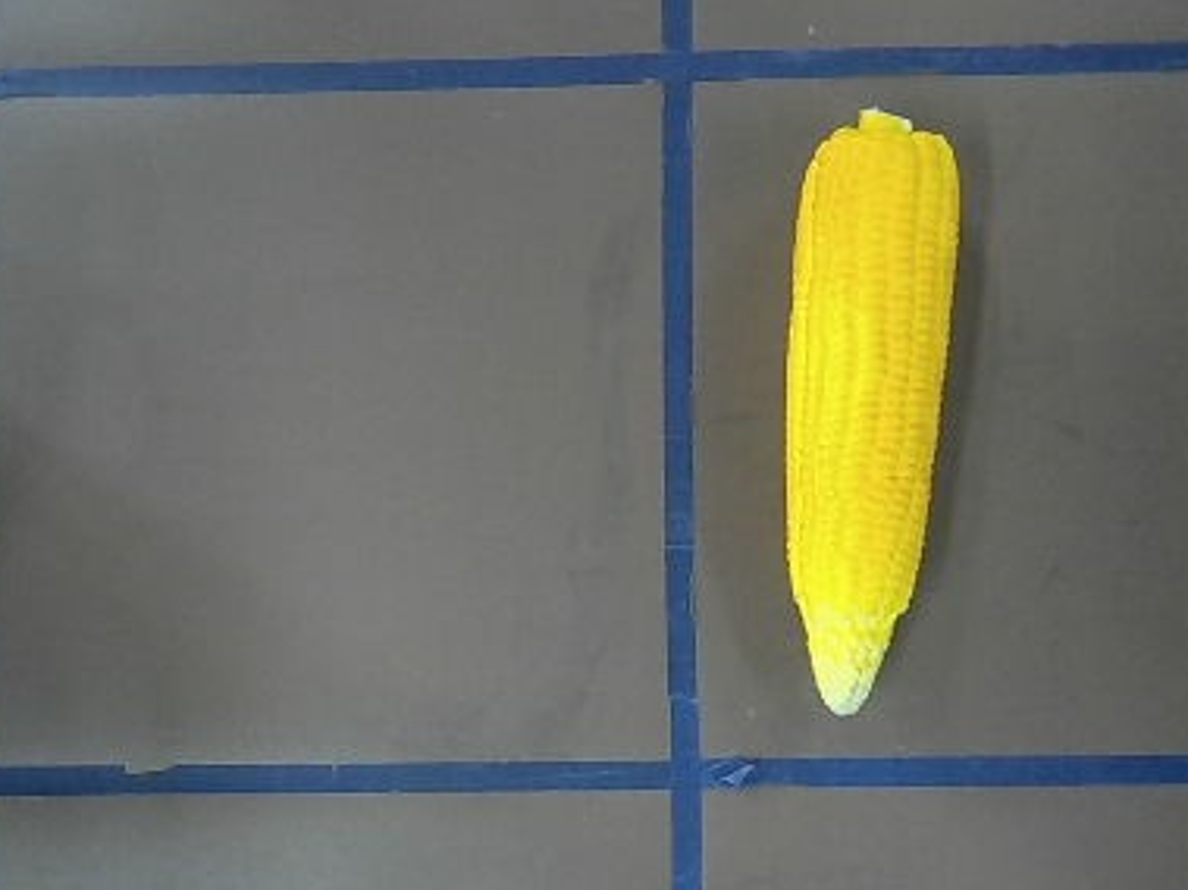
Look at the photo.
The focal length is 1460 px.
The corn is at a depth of 43.7 cm.
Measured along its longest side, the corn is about 18.6 cm.
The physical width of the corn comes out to 4.5 cm.
